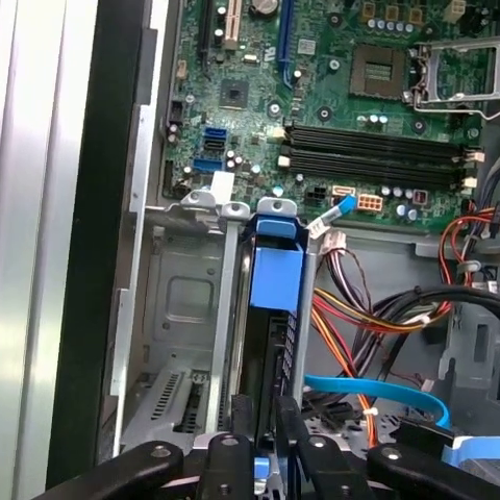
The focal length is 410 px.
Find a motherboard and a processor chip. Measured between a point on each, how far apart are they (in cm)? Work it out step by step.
Motherboard: at (324, 101), depth ≈ 32.3 cm
Processor chip: at (377, 72), depth ≈ 32.3 cm
Offset in the image plane ≈ 4.8 cm
Depth offset = 32.3 − 32.3 = 0.0 cm
Straight-line distance = √(offset in the image plane² + depth offset²) = √(4.8² + 0.0²) = 4.8 cm
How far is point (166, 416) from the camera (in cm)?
23.3
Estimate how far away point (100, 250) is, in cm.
16.5
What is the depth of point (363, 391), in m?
0.22
